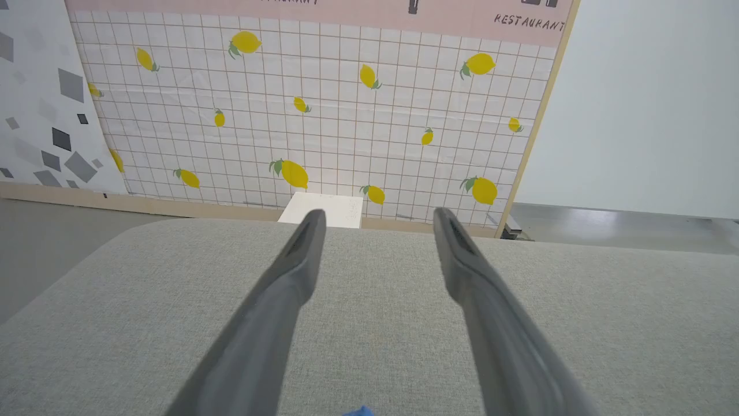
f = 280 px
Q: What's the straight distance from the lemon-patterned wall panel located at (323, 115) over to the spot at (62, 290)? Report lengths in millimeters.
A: Looks like 638 millimeters.
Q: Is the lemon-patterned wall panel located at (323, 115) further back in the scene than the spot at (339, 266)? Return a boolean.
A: True
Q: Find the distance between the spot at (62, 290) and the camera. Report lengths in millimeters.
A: Somewhere near 273 millimeters.
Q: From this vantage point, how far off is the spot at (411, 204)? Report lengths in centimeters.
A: Somewhere near 91.4 centimeters.
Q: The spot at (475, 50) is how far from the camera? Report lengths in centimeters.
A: Looks like 69.5 centimeters.
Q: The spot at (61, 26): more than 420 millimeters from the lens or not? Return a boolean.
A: True
